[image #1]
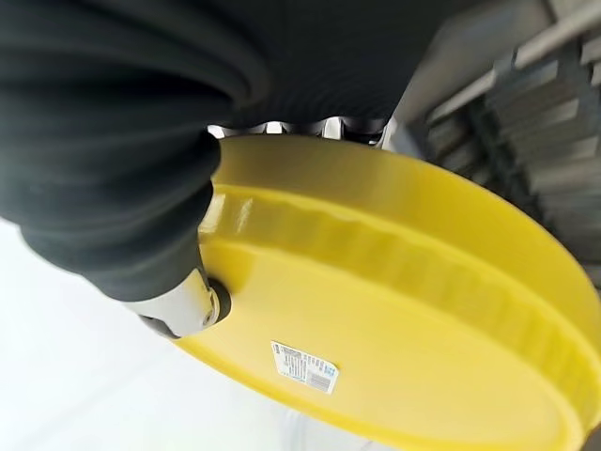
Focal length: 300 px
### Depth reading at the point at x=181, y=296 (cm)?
8.1cm.

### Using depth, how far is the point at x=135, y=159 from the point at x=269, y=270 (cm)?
6.1cm.

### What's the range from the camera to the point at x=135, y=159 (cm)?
4.8cm.

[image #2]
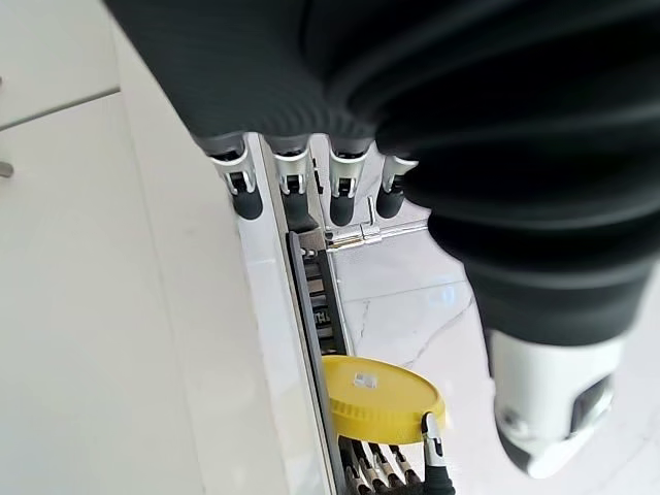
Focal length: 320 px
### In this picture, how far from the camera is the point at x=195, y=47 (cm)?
6.4cm.

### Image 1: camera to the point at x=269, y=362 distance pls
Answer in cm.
17.6cm.

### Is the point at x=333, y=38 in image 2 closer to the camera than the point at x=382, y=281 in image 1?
Yes.

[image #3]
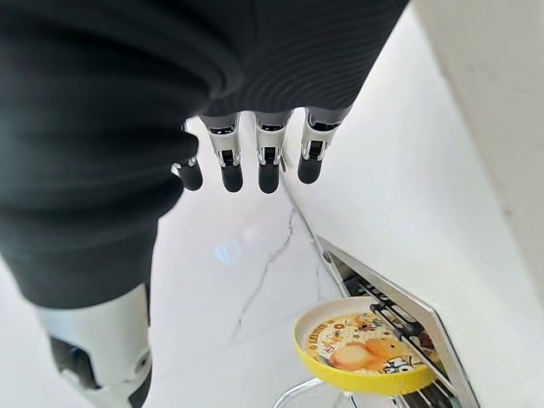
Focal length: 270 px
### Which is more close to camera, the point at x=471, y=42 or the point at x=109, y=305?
The point at x=109, y=305.

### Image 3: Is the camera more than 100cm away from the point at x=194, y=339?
No.

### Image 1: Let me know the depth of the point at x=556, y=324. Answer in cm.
7.6cm.

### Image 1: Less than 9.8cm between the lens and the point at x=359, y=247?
Yes.

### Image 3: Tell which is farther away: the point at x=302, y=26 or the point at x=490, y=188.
The point at x=490, y=188.

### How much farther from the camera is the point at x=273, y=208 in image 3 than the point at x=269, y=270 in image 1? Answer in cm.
56.3cm.

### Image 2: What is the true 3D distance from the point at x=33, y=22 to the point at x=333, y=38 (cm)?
26.4cm.

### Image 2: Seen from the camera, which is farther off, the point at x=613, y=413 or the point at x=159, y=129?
The point at x=613, y=413.

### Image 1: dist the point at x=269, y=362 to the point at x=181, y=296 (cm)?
11.2cm.

